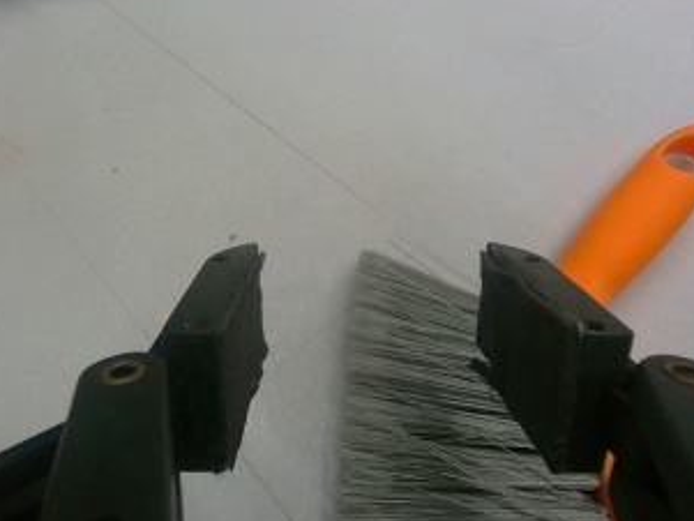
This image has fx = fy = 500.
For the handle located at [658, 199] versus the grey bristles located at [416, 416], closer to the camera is the grey bristles.
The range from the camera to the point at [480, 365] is 16 centimeters.
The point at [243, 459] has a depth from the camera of 14 centimeters.
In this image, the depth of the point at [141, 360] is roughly 7 centimeters.
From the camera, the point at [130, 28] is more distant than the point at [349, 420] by 11 centimeters.
